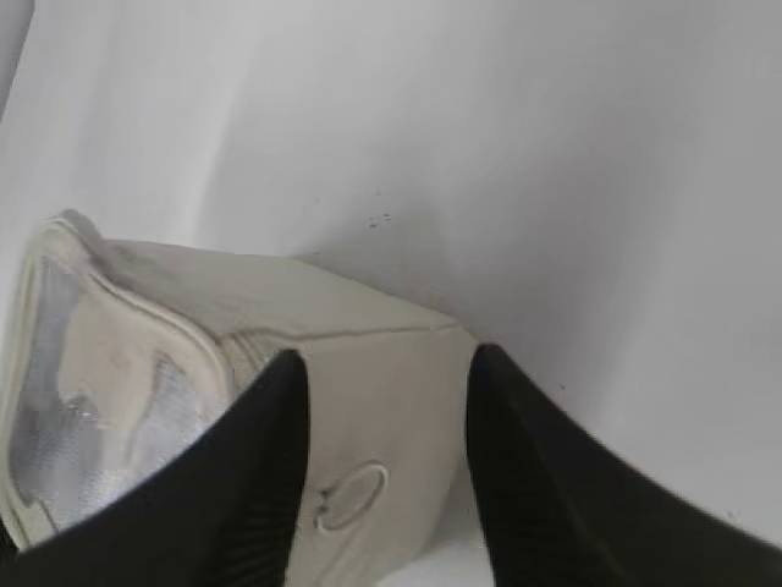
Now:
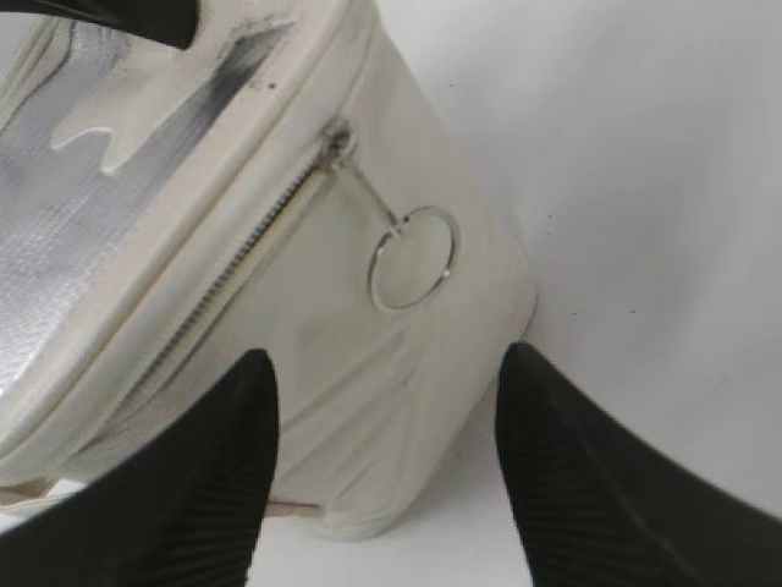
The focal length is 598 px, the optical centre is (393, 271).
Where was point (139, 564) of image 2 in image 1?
on the gripper
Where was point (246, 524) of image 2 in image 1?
on the gripper
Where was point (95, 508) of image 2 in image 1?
on the gripper
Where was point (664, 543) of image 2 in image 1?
on the gripper
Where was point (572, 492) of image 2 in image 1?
on the gripper
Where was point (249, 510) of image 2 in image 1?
on the gripper
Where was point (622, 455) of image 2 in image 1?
on the gripper
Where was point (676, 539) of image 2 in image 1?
on the gripper
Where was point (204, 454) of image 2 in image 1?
on the gripper
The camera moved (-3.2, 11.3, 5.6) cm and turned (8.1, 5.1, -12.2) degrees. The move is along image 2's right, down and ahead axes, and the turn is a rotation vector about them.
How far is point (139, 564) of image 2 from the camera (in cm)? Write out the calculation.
Match in image 1: it moves with the camera, so can't triangulate
Estimated depth ≈ 5.9 cm
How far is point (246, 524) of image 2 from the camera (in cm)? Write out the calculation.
Match in image 1: it moves with the camera, so can't triangulate
Estimated depth ≈ 10.0 cm
